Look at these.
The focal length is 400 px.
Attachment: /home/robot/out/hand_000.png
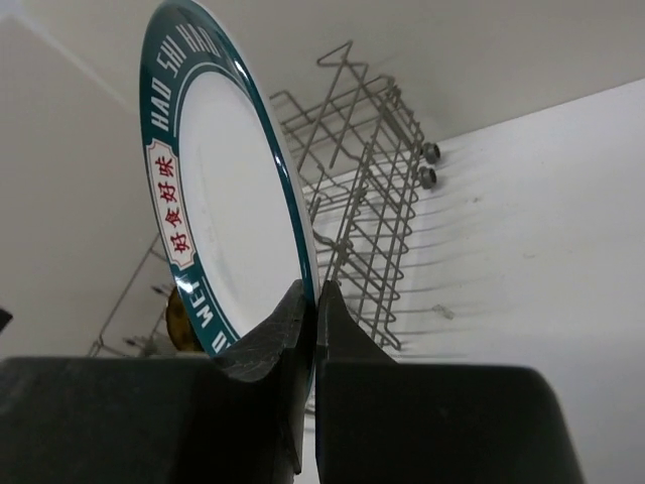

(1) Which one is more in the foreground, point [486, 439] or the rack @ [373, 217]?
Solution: point [486, 439]
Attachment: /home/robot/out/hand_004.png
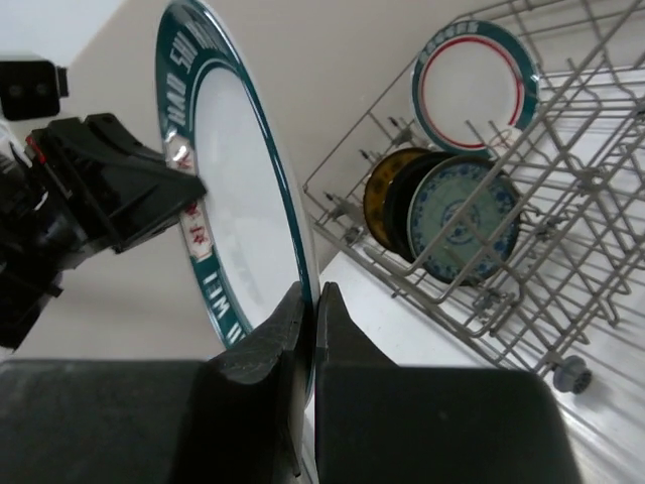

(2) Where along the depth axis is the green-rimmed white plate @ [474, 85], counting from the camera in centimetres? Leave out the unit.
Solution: 58.1
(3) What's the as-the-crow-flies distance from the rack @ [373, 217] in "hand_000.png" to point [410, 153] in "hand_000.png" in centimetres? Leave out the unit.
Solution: 11.2
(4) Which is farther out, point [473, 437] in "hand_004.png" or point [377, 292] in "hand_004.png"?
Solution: point [377, 292] in "hand_004.png"
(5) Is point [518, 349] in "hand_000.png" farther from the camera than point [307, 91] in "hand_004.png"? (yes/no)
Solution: no
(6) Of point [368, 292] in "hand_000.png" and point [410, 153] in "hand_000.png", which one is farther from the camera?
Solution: point [410, 153] in "hand_000.png"
